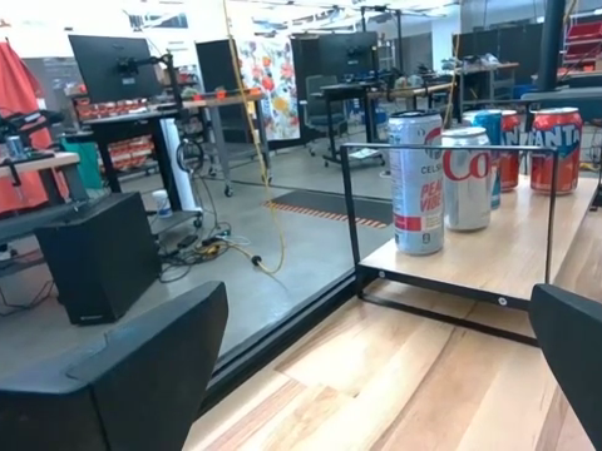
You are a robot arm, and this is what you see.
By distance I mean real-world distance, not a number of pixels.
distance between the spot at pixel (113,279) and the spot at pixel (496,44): 400 centimetres
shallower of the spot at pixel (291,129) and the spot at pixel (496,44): the spot at pixel (496,44)
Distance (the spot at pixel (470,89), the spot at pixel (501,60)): 40 centimetres
